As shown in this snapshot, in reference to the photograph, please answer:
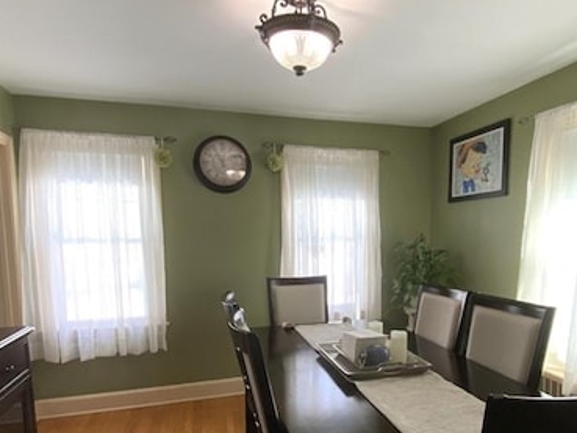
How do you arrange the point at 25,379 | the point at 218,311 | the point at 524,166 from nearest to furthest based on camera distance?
the point at 25,379 → the point at 524,166 → the point at 218,311

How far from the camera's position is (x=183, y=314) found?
339cm

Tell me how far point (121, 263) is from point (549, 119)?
3.10 metres

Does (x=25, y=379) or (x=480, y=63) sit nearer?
(x=25, y=379)

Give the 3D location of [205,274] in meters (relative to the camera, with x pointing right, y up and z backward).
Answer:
(-0.67, -0.50, -3.45)

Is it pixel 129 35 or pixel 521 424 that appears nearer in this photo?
pixel 521 424

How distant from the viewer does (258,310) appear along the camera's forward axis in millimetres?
3517

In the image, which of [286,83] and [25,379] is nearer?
[25,379]

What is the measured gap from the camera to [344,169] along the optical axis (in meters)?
3.65

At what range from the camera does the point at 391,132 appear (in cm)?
389

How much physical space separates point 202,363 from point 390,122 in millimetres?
2685

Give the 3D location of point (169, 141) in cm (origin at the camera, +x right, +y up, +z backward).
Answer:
(-90, 55, -343)

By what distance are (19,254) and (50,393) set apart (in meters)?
1.07

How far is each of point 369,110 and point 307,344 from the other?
7.00ft

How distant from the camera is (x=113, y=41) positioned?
2409mm

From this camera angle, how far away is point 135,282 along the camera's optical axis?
3262mm

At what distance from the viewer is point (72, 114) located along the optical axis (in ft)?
10.9

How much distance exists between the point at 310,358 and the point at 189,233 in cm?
182

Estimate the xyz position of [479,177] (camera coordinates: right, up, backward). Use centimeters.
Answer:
(153, 30, -325)

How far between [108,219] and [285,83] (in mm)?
1621

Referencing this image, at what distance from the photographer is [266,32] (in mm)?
1833

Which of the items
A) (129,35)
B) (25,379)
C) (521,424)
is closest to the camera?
(521,424)

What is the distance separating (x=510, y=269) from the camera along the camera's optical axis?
286 cm
